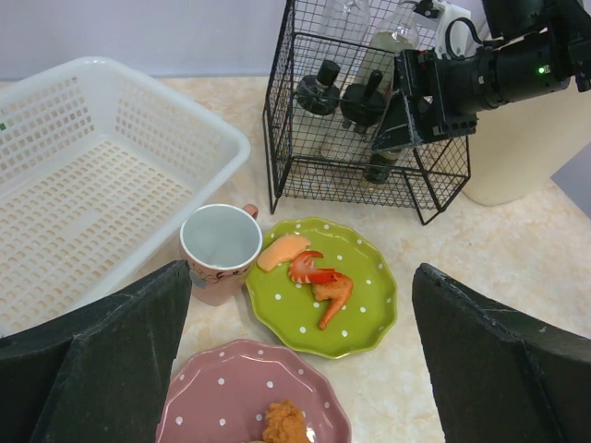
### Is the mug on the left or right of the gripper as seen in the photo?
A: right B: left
B

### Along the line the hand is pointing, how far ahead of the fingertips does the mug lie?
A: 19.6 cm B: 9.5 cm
A

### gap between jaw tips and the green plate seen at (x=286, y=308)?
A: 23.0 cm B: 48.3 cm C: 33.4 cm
C

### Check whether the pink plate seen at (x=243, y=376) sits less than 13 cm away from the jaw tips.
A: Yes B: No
B

